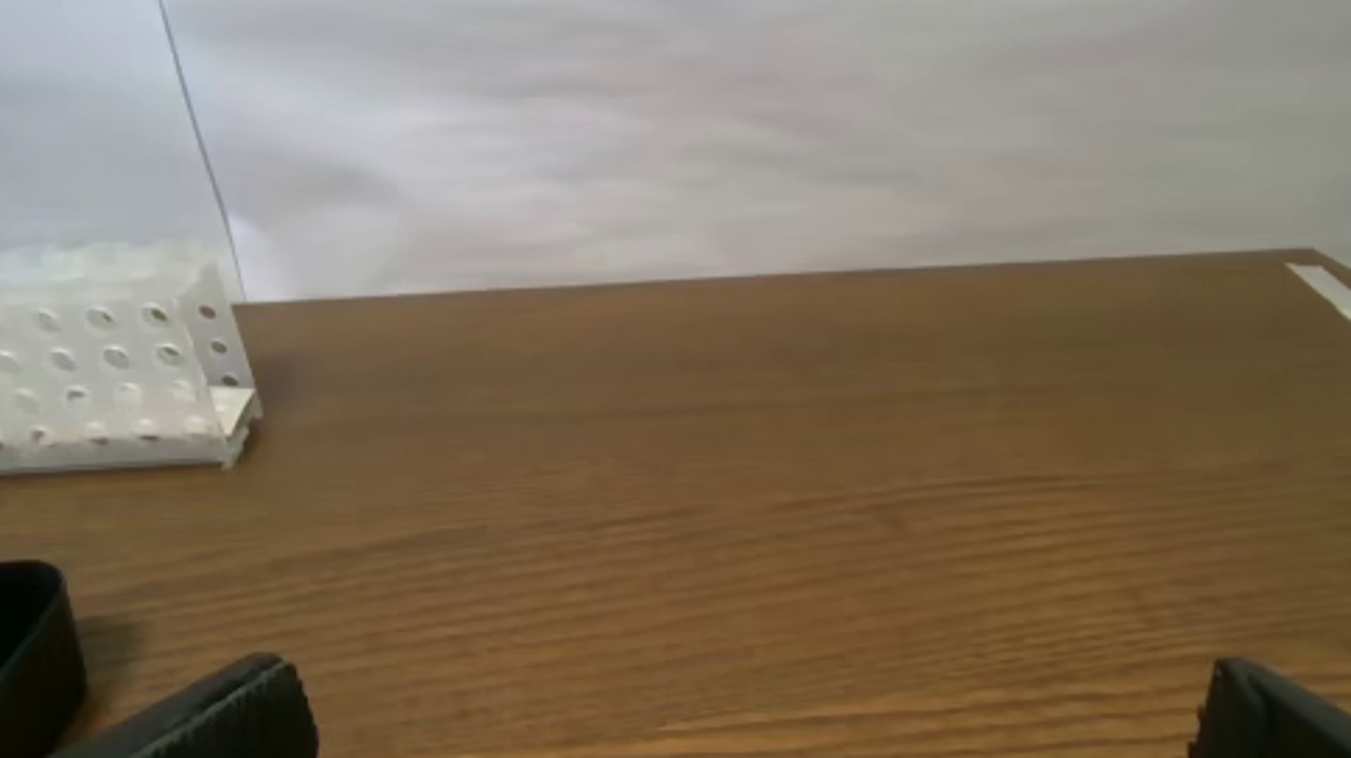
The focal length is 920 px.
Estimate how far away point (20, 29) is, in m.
0.493
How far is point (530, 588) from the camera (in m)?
0.371
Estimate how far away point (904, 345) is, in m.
0.559
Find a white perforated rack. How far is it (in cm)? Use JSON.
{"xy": [48, 353], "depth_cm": 40.1}
